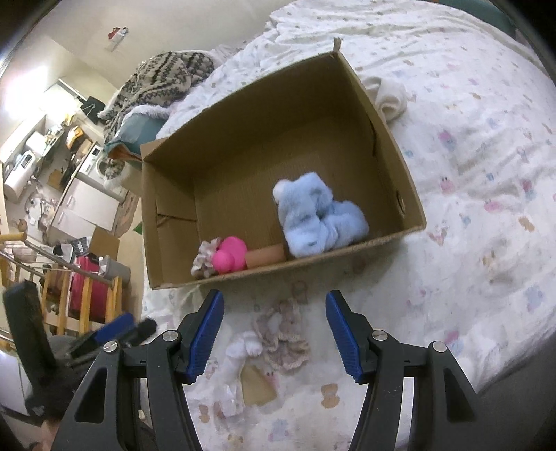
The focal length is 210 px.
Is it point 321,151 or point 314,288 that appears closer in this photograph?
point 314,288

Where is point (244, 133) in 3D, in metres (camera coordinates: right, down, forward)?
(-0.043, -0.143, 0.256)

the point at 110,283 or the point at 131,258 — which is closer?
the point at 110,283

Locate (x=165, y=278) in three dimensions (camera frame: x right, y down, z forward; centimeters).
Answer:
(-14.2, 4.8, 24.5)

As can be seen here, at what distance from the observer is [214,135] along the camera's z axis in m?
0.25

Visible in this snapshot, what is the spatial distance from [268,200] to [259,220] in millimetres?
29

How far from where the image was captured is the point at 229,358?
20.6 cm

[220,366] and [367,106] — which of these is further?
[220,366]

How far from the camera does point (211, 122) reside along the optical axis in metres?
0.22

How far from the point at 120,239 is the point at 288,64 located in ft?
7.47

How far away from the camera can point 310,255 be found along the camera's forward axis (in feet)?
0.61

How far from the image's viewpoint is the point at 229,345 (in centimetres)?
21.1

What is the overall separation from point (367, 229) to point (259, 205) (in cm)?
14.5

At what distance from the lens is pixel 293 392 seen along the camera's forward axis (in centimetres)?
17.9

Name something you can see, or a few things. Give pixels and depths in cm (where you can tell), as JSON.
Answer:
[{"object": "bed", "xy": [469, 139]}, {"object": "blue plush", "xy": [318, 215], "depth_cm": 19.6}, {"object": "cardboard box", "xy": [348, 115], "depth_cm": 23.3}]

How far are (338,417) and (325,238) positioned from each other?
16.9 centimetres

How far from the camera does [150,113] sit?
0.53 m

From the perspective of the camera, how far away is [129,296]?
1.36 meters
